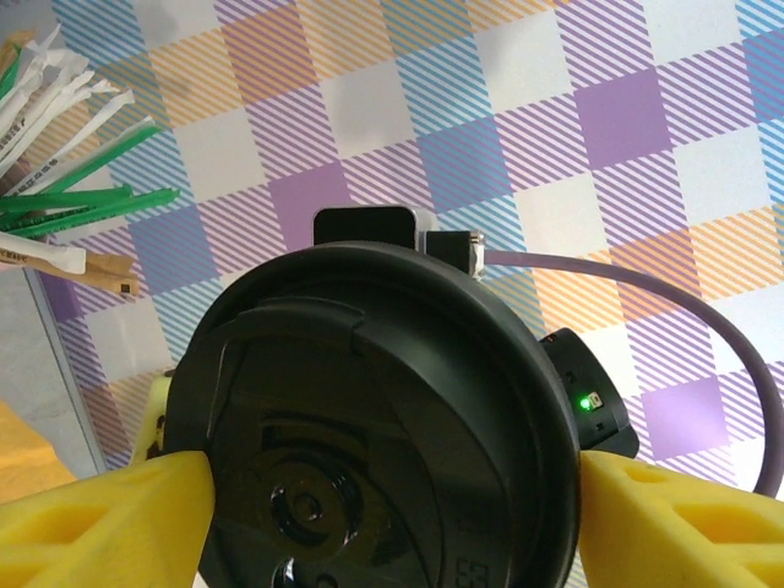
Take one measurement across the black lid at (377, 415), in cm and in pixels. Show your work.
True span ≈ 8.0 cm
Endpoints: (167, 415), (569, 415)
Span in the image = 569 - 167 = 402 px
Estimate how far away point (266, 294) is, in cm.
9.9
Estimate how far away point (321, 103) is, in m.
0.53
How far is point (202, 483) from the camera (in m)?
0.09
